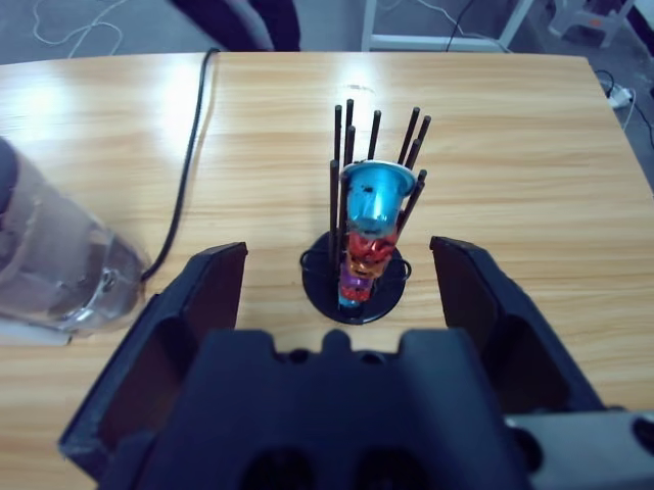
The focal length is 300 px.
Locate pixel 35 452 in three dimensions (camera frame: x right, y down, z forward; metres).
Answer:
(-0.272, 0.175, 0.259)

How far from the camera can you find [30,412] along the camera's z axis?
0.271 meters

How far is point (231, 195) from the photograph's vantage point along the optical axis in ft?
1.195

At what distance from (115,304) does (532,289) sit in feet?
1.378

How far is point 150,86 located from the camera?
425 mm

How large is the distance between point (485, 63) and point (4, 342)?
0.708 meters

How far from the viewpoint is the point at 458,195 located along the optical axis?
14.72 inches

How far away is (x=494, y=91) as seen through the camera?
44.4 cm

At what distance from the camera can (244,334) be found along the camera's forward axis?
0.067 m

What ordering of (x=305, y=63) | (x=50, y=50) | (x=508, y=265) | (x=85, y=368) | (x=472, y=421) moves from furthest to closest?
(x=50, y=50), (x=305, y=63), (x=508, y=265), (x=85, y=368), (x=472, y=421)

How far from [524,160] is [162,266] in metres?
0.463

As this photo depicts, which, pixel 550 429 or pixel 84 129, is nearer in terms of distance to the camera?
pixel 550 429

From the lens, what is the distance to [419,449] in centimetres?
4.6

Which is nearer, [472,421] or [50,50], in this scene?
[472,421]

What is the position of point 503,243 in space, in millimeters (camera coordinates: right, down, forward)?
(194, -19, 352)

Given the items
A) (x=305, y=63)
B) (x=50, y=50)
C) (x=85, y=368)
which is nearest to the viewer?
(x=85, y=368)

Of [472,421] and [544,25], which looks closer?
[472,421]

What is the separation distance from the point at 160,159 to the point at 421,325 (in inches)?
14.57

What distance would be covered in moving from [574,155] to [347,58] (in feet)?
1.147

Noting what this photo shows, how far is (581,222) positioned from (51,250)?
1.701ft

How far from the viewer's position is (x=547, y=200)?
0.376m

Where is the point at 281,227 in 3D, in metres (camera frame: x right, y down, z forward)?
(-0.063, -0.038, 0.351)

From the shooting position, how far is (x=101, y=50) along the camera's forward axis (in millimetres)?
1535
